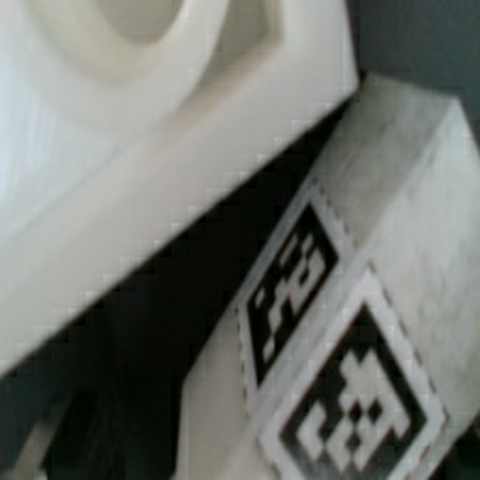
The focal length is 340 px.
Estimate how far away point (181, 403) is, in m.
0.082
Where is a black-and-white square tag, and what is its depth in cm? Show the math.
Location: (363, 406)
Edges: (308, 361), (430, 444)
Apparent size = √((430 − 308)² + (444 − 361)²) = 148 px
Real size ≈ 2.6 cm
Distance = focal length × real size ÷ apparent size = 340 × 2.6 ÷ 148 = 6.0 cm
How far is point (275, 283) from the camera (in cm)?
7.2
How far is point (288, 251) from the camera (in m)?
0.073
